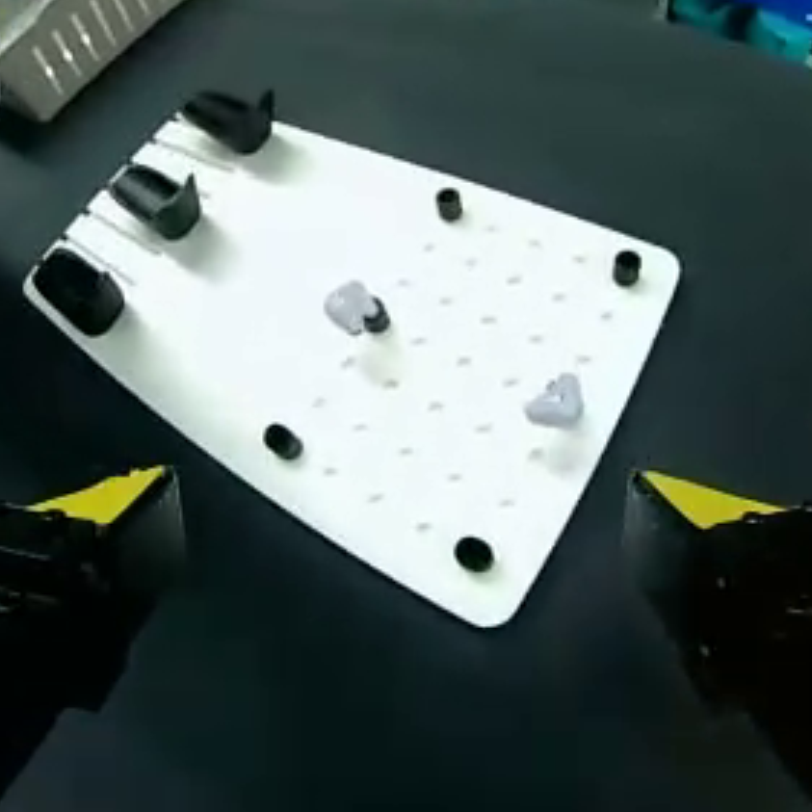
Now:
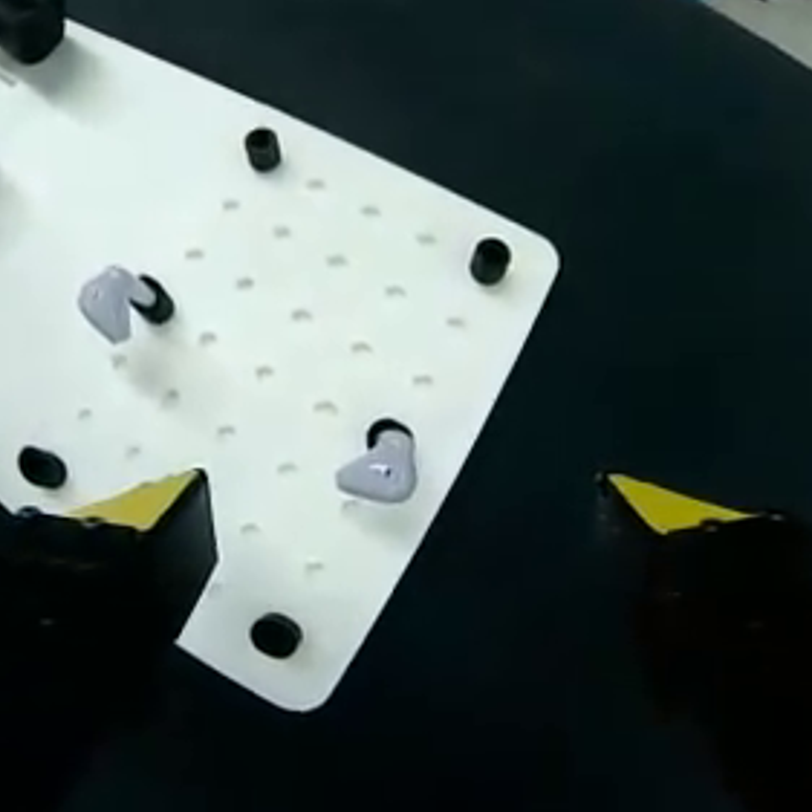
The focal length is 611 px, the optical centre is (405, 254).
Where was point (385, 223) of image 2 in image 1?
[548, 251]
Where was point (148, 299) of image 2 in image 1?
[373, 312]
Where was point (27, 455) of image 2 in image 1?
[273, 432]
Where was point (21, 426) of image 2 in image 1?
[261, 416]
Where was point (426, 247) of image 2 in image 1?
[580, 264]
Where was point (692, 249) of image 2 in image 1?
[788, 250]
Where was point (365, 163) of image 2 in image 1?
[529, 210]
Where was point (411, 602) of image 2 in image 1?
[583, 533]
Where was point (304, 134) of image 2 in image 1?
[480, 192]
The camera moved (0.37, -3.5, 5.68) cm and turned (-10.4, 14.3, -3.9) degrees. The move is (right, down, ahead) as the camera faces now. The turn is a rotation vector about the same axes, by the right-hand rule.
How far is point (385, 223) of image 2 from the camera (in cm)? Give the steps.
In image 1: (548, 251)
Lens distortion: small
With the camera's turn undone = (548, 251) rotated by (10.4, -14.3, 3.9) degrees = (397, 144)
Parallax in y = 144 - 223 = -79 px
Pixels from centre = 144 - 254 = -110 px
Depth = (focal length * move down - pixels from centre * move ahead) / parallax = (611 * (-3.5) - (-110) * 5.68) / (-79) = (-2138.5 - (-624.8)) / (-79) = -1513.7 / (-79) = 19.2 cm
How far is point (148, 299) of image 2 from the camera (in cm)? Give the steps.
In image 1: (373, 312)
Lens distortion: too large to triangulate
Depth by eye ~ 15.9 cm
